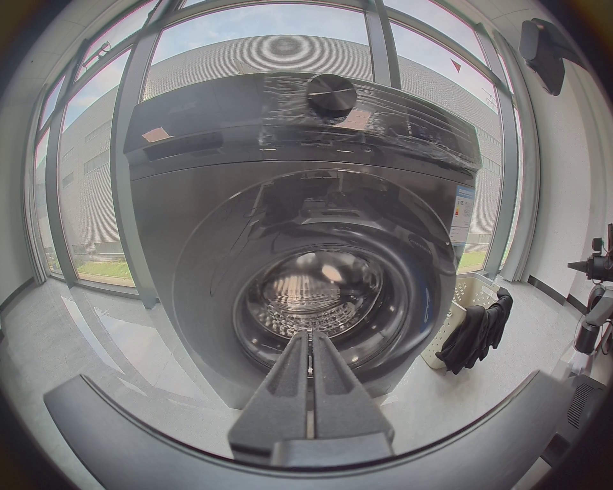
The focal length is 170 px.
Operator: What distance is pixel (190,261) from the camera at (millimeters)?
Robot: Around 174 millimeters
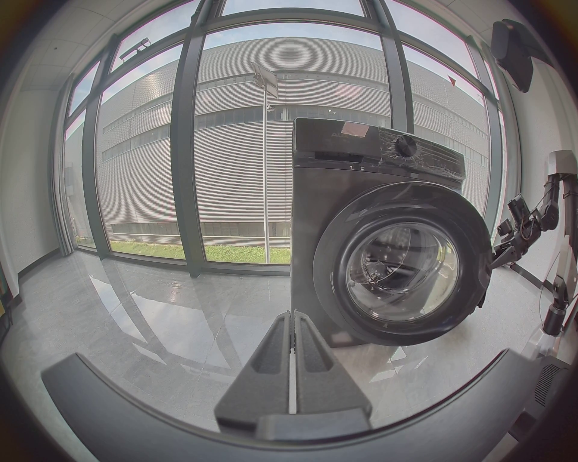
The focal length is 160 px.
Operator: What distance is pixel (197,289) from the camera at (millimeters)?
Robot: Around 935 millimeters
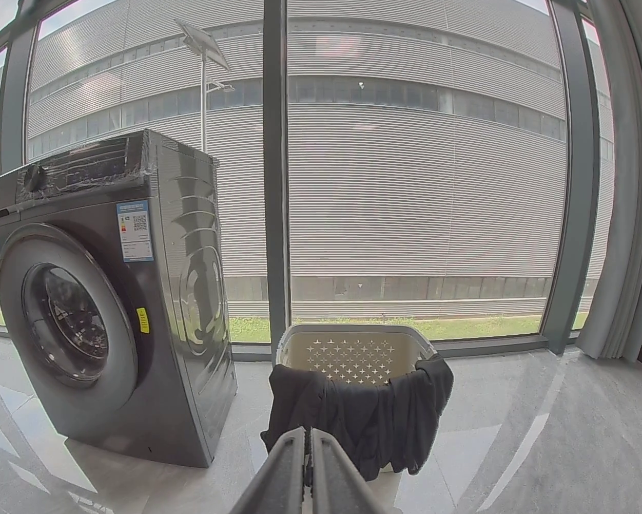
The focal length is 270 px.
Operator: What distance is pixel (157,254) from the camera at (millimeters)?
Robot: Around 426 millimeters
